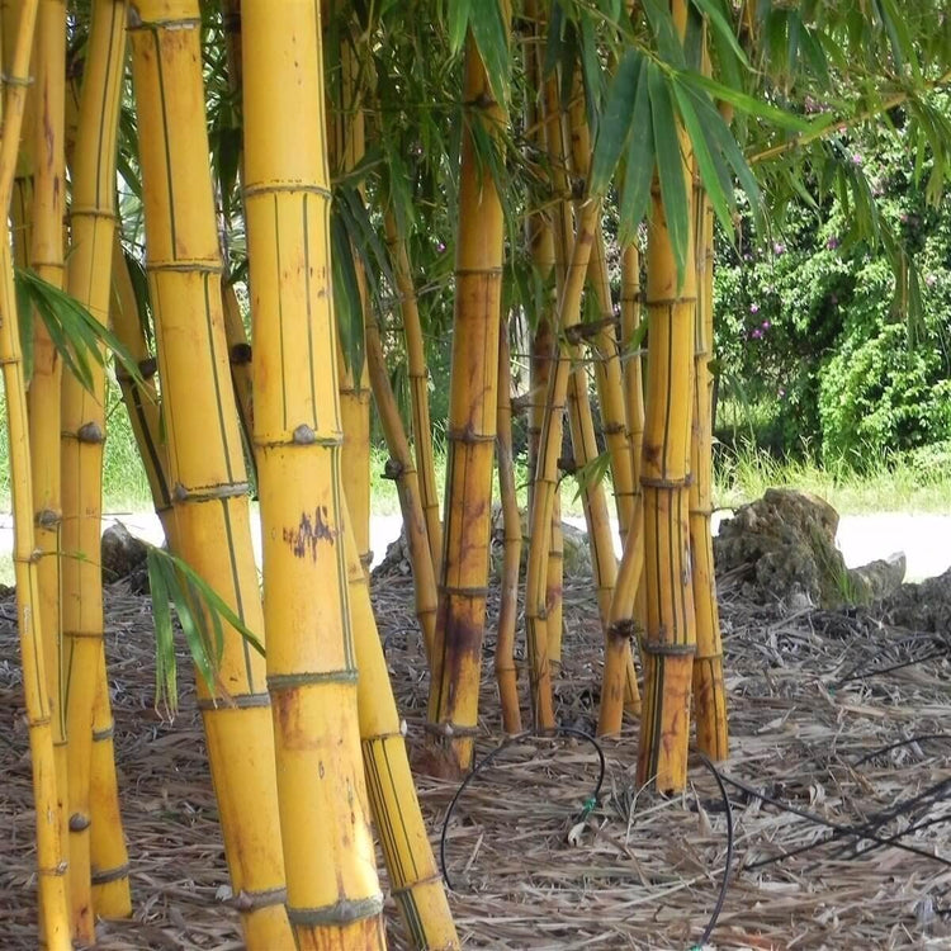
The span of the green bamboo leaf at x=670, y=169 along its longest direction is 0.27 metres.
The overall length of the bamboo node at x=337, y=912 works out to 0.10 metres.
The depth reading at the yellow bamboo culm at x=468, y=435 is 3.25 metres.
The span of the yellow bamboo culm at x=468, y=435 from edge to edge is 0.07 metres.
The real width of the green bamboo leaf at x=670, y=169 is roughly 0.03 metres.
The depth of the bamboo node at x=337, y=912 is 2.25 metres.
